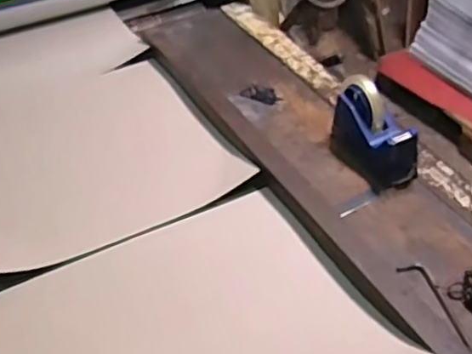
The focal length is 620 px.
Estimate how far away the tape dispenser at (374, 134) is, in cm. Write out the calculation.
Edges: (338, 94), (414, 179)
Real span ≈ 17.7 cm
Apparent span = sqrt((414 - 338)^2 + (179 - 94)^2) = 114 px
Distance = focal length * real span / apparent span = 620 * 17.7 / 114 = 96.3 cm
